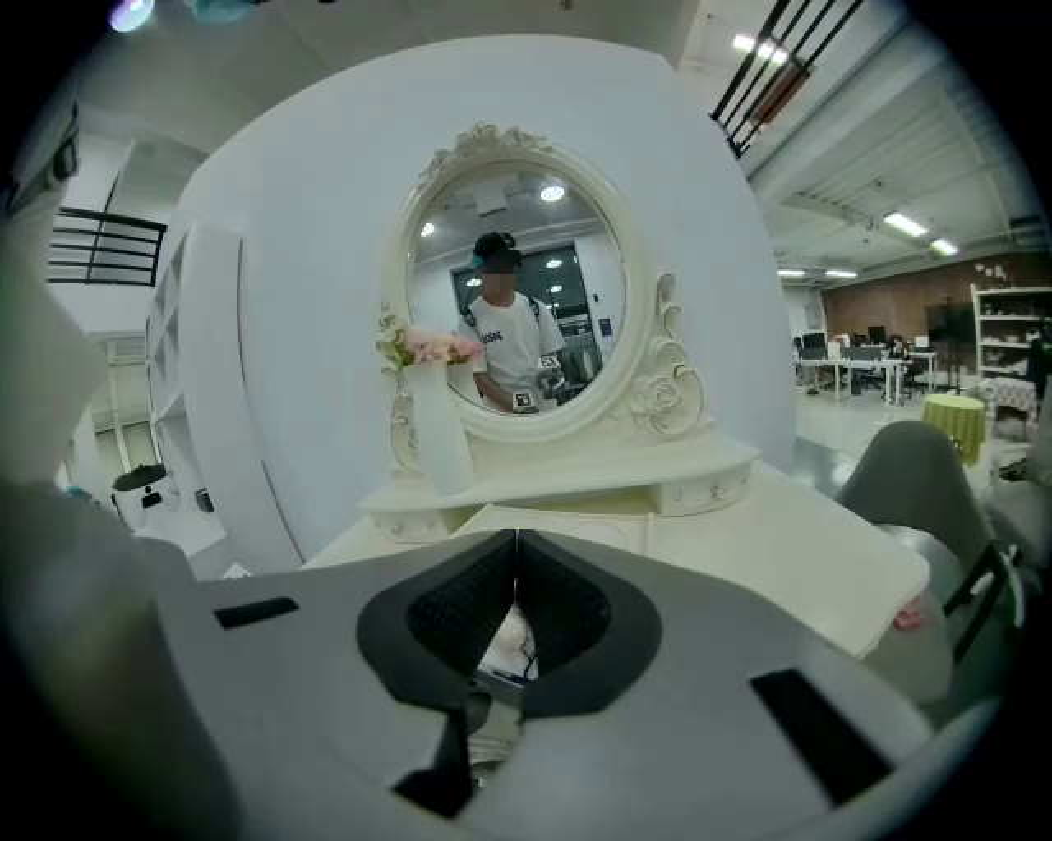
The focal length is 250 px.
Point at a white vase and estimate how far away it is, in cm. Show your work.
Position in the image: (444, 454)
Edges: (416, 433), (459, 422)
Span in the image = √((459 - 416)² + (433 - 422)²) = 44 px
True span ≈ 7.9 cm
Depth = focal length · true span / span in the image = 250 · 7.9 / 44 = 44.9 cm
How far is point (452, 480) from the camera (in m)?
0.42
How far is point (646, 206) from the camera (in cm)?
37.0
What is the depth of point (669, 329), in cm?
40.6
